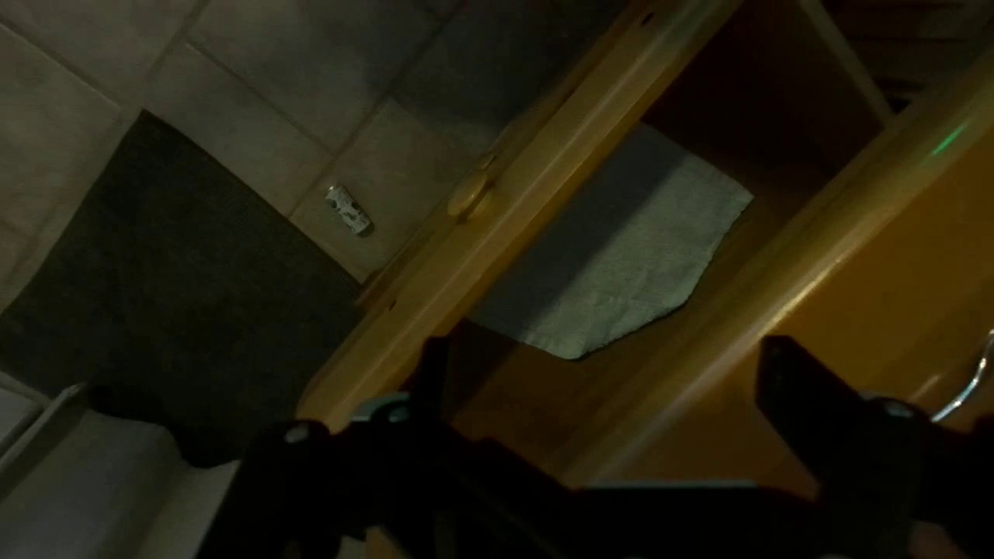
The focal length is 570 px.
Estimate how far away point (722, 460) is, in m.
0.331
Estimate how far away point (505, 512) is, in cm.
8.2
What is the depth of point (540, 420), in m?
0.616
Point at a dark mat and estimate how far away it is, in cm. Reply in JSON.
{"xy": [178, 294], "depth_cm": 112.4}
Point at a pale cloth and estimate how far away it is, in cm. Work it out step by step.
Position in the image: (629, 240)
Endpoints: (539, 349), (707, 162)
Size in pixels = √((707 - 539)² + (349 - 162)²) = 251 px
True size ≈ 23.8 cm
Distance = focal length × true size / size in pixels = 570 × 23.8 / 251 = 54.0 cm
